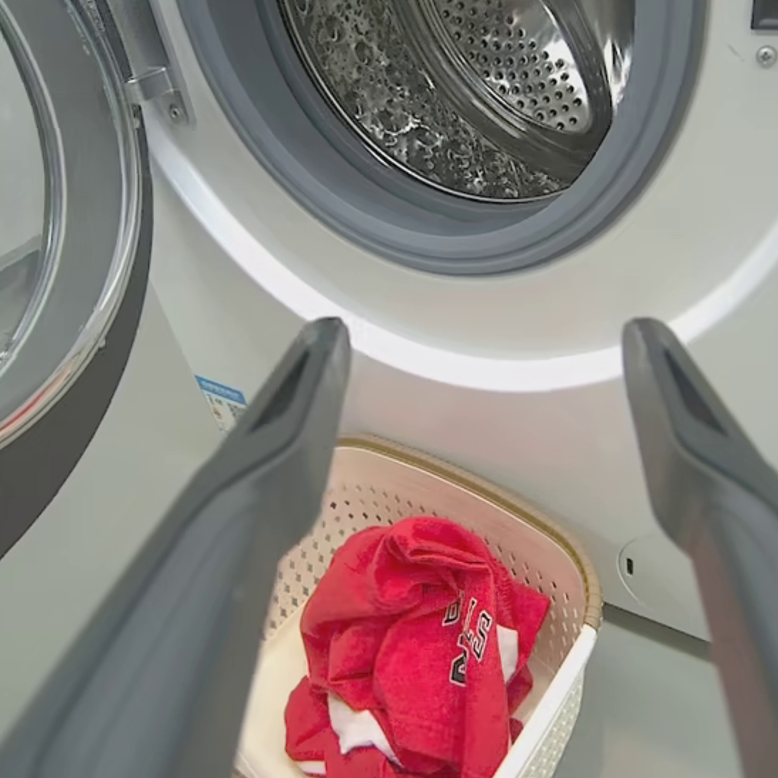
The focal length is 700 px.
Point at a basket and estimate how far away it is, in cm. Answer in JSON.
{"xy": [393, 484], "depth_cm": 51.8}
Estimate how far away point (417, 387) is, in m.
0.466
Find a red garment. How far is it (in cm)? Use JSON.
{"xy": [418, 615], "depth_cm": 41.8}
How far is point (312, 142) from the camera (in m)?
0.454
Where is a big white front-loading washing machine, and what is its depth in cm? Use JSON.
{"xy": [475, 57], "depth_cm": 68.8}
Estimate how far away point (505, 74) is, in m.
0.693
